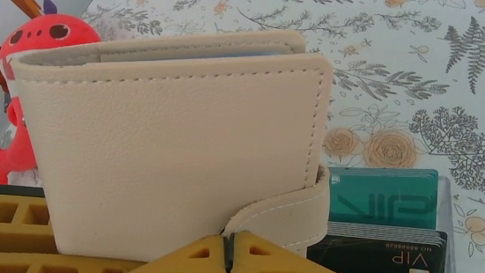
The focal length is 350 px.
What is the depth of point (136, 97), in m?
0.079
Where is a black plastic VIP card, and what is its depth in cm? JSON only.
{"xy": [396, 263], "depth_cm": 21.8}
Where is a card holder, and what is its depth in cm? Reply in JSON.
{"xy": [171, 141], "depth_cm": 8.5}
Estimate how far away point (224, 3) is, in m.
0.439
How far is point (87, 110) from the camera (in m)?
0.080
